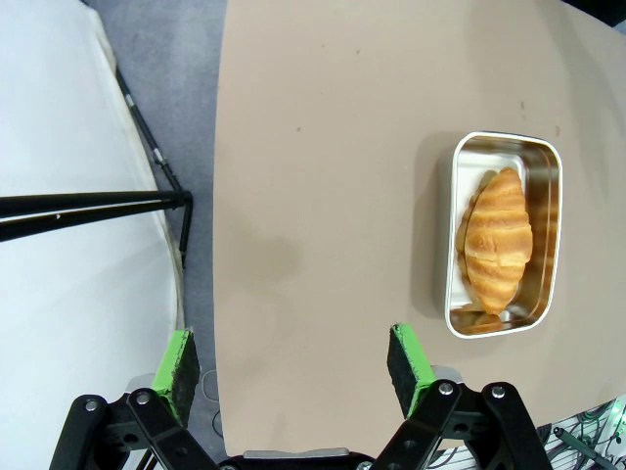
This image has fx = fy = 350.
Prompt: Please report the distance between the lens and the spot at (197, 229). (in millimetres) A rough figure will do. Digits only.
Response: 1157

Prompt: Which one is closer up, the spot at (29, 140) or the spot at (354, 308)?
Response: spot at (354, 308)

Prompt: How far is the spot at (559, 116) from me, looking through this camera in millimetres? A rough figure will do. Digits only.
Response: 318

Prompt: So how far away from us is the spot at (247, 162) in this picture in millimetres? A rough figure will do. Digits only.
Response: 321

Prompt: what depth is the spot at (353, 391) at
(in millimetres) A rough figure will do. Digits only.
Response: 362

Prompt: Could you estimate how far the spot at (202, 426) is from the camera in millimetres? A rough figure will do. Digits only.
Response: 1321

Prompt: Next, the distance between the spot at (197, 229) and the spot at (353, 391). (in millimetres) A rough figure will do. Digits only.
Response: 920

